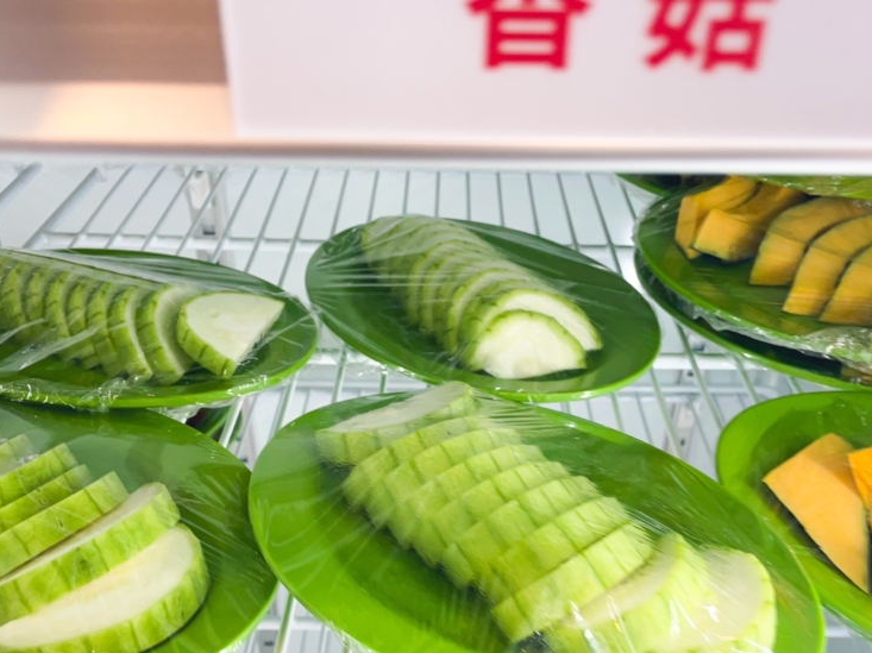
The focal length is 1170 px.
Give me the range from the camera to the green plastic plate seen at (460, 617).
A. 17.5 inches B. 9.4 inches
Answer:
A.
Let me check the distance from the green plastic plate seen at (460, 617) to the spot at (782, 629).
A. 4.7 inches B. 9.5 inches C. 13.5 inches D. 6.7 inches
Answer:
A.
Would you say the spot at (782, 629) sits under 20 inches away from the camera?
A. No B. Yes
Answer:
B.
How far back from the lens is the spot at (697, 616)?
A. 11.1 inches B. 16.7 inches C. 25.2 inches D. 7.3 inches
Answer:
B.
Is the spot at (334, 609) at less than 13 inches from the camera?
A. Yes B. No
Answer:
B.
